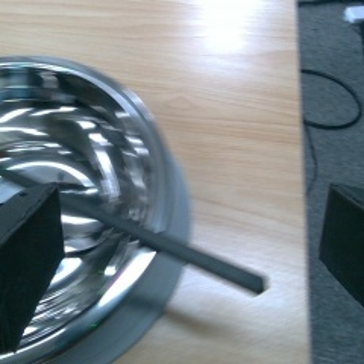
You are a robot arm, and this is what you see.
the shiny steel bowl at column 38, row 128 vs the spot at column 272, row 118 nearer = the shiny steel bowl at column 38, row 128
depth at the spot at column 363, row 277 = 8 cm
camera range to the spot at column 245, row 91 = 22 cm
